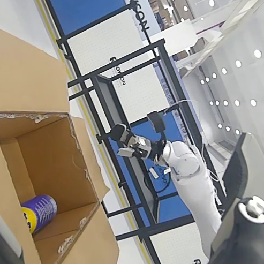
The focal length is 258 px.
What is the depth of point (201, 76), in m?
6.287
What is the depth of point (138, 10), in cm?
335.5
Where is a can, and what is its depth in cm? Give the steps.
Pixel: (38, 211)
Edge pixels: (33, 197), (47, 225)
Span in the image = √((47 − 33)² + (225 − 197)²) = 31 px
Actual span ≈ 6.4 cm
Depth = focal length × actual span ÷ span in the image = 258 × 6.4 ÷ 31 = 53.3 cm
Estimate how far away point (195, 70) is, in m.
6.351
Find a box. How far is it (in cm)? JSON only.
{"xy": [44, 159], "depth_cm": 64.0}
